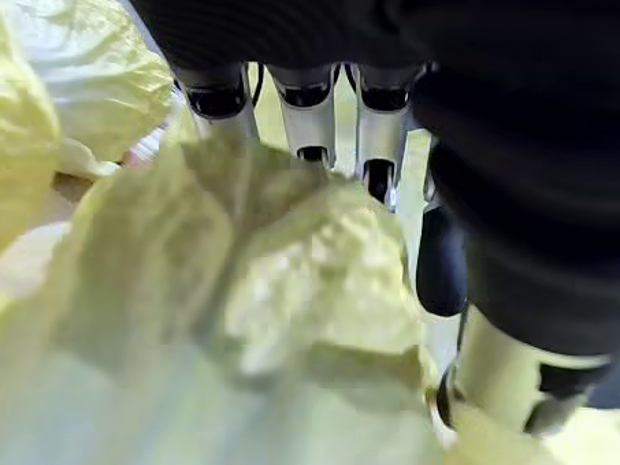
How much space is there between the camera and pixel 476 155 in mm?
61

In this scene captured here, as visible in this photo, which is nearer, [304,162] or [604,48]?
[604,48]

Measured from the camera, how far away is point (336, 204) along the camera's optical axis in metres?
0.118

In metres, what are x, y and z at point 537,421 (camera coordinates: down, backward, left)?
(0.040, -0.085, -0.048)

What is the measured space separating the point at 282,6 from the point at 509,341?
0.072m

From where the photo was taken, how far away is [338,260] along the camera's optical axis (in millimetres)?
112

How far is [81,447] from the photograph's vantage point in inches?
3.49

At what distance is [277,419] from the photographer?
91 mm

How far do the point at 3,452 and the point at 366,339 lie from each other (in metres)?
0.083

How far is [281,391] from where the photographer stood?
0.095 meters

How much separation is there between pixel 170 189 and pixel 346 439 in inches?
3.30

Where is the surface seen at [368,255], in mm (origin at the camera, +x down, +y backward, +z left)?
(6, -112, -16)

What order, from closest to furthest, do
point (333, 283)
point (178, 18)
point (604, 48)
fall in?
point (604, 48)
point (178, 18)
point (333, 283)

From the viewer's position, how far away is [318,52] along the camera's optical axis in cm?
7.7

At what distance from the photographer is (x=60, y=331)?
0.105 m

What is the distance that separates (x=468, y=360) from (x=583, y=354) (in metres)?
0.023

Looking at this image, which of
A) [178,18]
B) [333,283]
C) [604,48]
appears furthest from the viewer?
[333,283]

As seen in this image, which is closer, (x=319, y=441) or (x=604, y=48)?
(x=604, y=48)

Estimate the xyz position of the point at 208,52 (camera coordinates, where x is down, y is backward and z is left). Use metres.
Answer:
(-0.036, -0.085, 0.020)

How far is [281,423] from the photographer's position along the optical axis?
0.295ft

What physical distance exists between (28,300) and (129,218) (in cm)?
3.3

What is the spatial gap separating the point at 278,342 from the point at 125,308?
41mm

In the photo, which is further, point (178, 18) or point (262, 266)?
point (262, 266)
